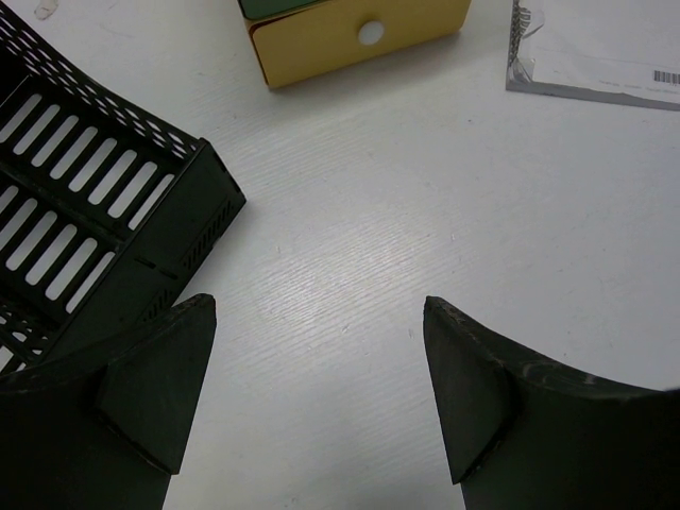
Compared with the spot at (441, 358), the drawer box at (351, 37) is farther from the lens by 22.0 centimeters.
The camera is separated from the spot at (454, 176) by 34.4 centimeters.
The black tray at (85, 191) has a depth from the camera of 36.0 centimeters.
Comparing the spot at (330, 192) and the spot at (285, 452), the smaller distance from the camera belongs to the spot at (285, 452).
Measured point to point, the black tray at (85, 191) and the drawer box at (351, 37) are 26.3 centimeters apart.
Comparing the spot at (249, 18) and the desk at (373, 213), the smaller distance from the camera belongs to the spot at (249, 18).
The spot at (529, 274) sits 31.9 centimeters from the camera.
